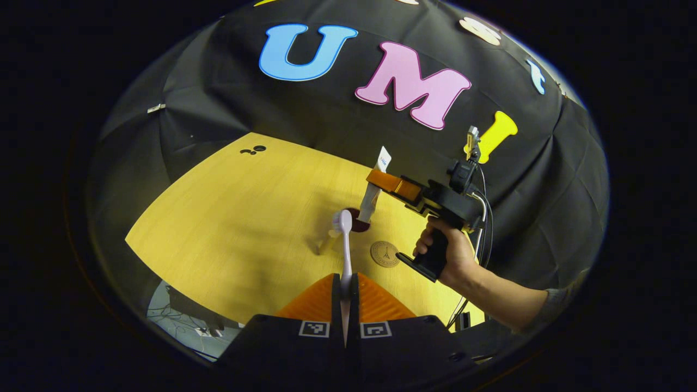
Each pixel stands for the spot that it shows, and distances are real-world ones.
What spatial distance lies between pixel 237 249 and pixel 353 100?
623mm

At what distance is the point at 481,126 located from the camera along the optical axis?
483 mm

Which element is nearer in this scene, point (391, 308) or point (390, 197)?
point (391, 308)

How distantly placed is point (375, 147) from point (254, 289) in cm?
67.6

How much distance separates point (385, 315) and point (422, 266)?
0.176m

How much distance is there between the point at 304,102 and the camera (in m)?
0.551

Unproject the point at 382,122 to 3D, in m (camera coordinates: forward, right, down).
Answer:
(0.583, 0.129, -0.327)

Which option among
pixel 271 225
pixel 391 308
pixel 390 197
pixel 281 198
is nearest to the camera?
pixel 391 308

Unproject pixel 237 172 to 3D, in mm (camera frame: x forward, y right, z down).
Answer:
(484, -360, -101)

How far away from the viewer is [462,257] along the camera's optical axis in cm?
18.4

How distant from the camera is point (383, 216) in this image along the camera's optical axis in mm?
565

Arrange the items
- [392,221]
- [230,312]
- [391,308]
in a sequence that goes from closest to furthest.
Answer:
[391,308], [230,312], [392,221]

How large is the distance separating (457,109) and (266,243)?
30.43 inches

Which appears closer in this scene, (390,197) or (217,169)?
(217,169)

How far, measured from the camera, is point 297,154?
693mm

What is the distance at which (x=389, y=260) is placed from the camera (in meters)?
0.433

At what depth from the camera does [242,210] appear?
15.29 inches

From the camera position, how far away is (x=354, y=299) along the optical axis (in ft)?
0.315

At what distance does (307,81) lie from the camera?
1.568ft

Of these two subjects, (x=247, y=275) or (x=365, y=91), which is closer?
(x=247, y=275)

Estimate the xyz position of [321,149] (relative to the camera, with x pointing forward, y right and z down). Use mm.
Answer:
(736, -116, -255)

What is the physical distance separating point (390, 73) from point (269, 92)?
0.461 metres

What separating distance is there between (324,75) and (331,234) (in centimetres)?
57.7
